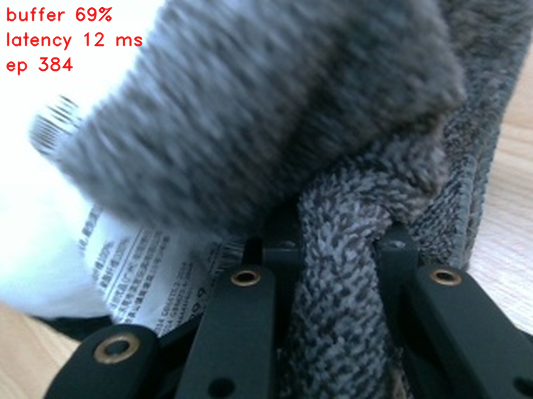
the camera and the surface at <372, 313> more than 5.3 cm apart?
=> Yes.
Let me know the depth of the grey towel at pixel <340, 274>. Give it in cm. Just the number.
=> 7.1
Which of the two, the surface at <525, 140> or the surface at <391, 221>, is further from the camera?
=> surface at <525, 140>
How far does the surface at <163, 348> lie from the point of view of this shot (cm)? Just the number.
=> 6.3
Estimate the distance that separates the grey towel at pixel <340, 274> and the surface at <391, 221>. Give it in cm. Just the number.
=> 2.1
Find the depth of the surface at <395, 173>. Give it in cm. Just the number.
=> 8.0
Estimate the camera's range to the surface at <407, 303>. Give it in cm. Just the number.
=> 7.1
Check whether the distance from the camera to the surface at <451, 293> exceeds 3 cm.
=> Yes.
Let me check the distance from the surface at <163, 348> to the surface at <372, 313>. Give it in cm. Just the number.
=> 3.9
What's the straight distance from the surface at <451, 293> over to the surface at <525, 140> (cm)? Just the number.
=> 12.1
